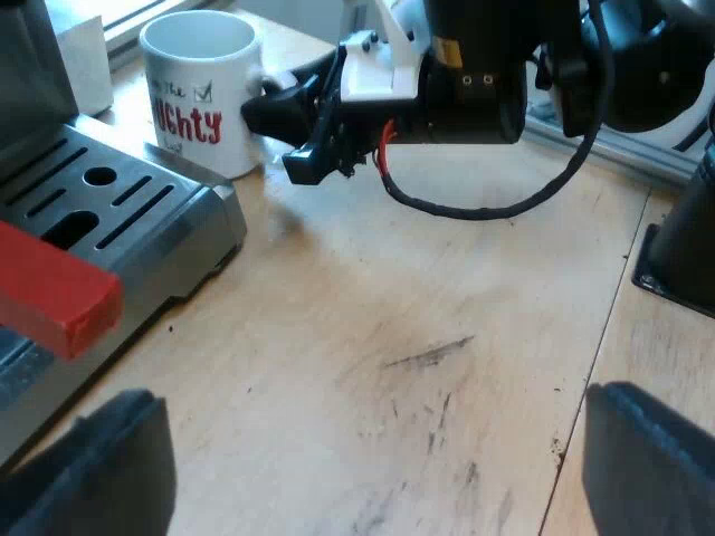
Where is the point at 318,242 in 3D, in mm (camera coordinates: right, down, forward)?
(-34, -30, 483)

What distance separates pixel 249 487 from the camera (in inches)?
13.73

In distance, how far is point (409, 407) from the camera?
397 millimetres

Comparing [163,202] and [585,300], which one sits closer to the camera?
[163,202]

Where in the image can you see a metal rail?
(603, 145)

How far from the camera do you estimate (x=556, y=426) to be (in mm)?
403

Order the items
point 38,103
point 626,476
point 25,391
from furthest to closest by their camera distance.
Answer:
1. point 38,103
2. point 25,391
3. point 626,476

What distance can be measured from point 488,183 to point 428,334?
18.1cm

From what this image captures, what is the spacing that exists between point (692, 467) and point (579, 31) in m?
0.313

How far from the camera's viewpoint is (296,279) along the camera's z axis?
0.455 meters

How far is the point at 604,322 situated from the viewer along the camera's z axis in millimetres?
469

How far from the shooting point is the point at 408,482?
36.3 centimetres

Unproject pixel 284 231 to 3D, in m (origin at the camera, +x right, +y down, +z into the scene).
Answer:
(-0.059, -0.038, 0.487)

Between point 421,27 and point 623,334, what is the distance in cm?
24.3

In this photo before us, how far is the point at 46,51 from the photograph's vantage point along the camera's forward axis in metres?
0.415

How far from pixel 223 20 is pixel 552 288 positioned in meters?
0.307

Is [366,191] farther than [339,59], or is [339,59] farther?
[366,191]

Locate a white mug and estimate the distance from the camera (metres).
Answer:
(201,89), 0.451 metres

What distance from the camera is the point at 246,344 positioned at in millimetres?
411
